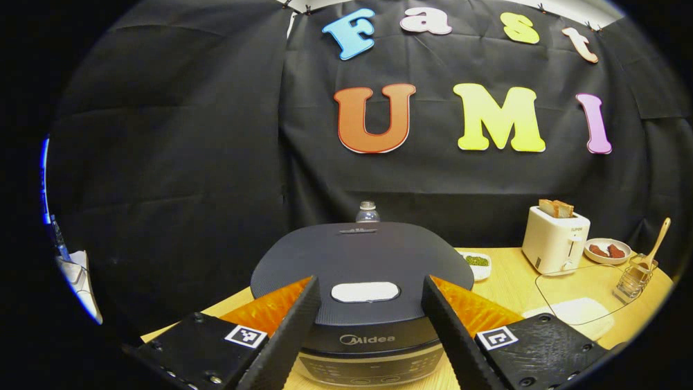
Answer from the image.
What's the range from the camera to point 297,240, in m? -> Somewhere near 0.248 meters.
What's the range from the camera to point 246,331, in m? -> Somewhere near 0.072 meters.
What's the range from the camera to point 443,328, in m? -> Somewhere near 0.089 meters.
What's the range from the camera to point 526,297, in m? -> Somewhere near 0.284 meters.
What's the range from the camera to point 417,281, in m? -> Somewhere near 0.155 meters.
What's the range from the camera to point 499,63, in m? -> Somewhere near 0.527 meters.
